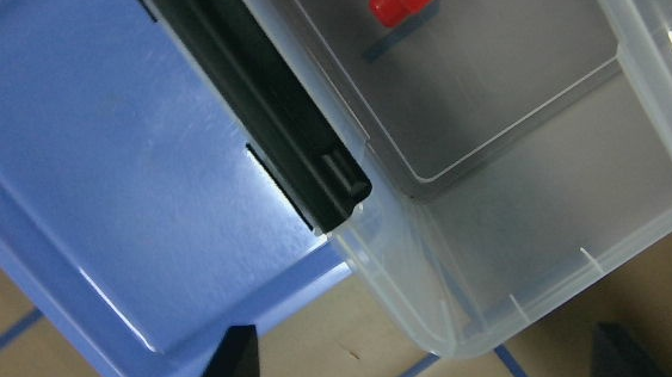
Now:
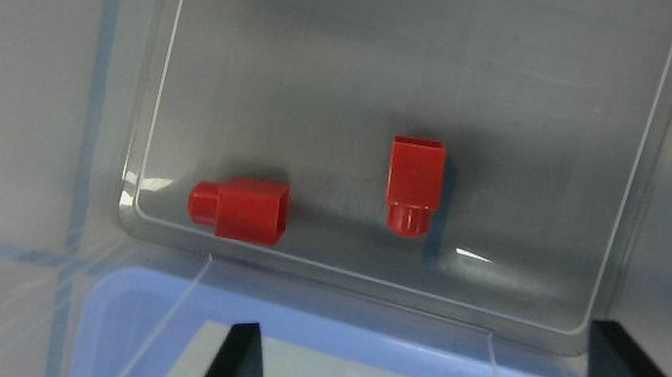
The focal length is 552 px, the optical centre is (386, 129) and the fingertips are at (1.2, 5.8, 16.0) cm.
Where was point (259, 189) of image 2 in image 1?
out of view
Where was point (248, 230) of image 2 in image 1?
out of view
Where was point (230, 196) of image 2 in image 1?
out of view
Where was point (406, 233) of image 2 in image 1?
[379, 14]
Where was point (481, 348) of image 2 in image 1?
[356, 144]
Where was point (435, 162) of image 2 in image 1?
out of view
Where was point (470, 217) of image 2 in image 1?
[420, 49]
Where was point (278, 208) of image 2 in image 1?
out of view
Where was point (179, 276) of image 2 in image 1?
out of view
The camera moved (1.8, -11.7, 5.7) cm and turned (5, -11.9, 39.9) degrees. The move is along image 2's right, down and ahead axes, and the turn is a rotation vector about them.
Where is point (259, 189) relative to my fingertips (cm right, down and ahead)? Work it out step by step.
In image 1: out of view, so can't triangulate
Estimated depth ≈ 33.3 cm
Right of the camera = (x − centre x) × depth ÷ focal length = (259 − 386) × 33.3 ÷ 552 = -7.7 cm
Down from the camera = (y − centre y) × depth ÷ focal length = (189 − 129) × 33.3 ÷ 552 = 3.6 cm
From the fingertips = (right, down, depth) − fingertips = (-7.7, 3.6, 33.3) − (1.2, 5.8, 16.0) = (-8.9, -2.2, 17.3) cm
Would the fingertips close on that exact spot? no
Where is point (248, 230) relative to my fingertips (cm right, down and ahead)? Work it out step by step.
In image 1: out of view, so can't triangulate
Estimated depth ≈ 33.0 cm
Right of the camera = (x − centre x) × depth ÷ focal length = (248 − 386) × 33.0 ÷ 552 = -8.2 cm
Down from the camera = (y − centre y) × depth ÷ focal length = (230 − 129) × 33.0 ÷ 552 = 6.0 cm
From the fingertips = (right, down, depth) − fingertips = (-8.2, 6.0, 33.0) − (1.2, 5.8, 16.0) = (-9.4, 0.2, 17.0) cm
Would the fingertips close on that exact spot? no
